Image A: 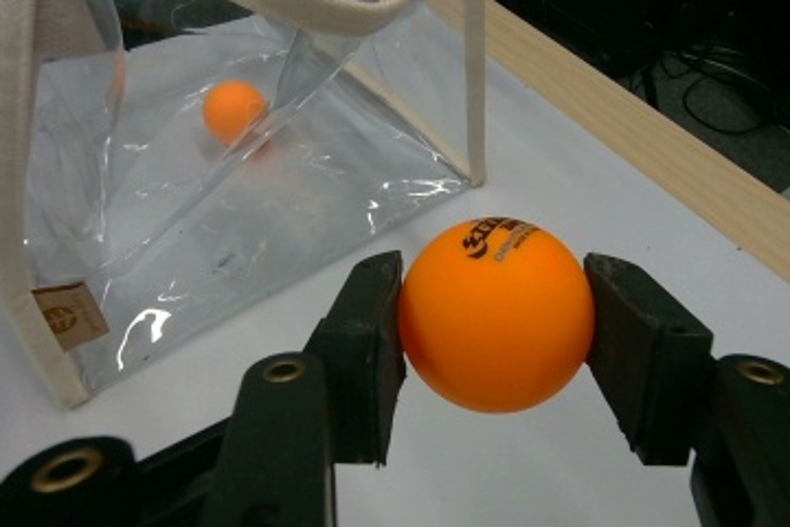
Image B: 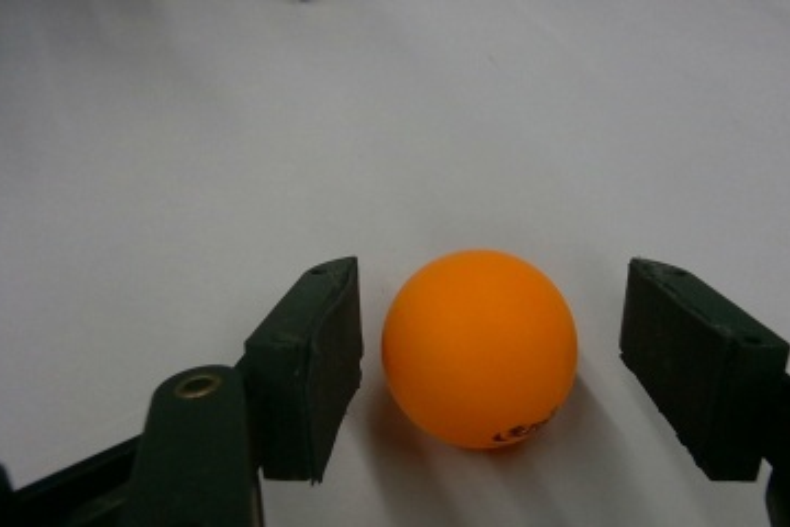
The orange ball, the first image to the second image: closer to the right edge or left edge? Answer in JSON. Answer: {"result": "right edge"}
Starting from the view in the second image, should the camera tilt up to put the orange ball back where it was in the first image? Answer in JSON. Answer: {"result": "no"}
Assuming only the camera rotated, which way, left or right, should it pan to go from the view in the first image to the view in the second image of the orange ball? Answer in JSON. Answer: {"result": "left"}
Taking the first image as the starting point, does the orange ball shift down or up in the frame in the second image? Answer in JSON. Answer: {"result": "down"}
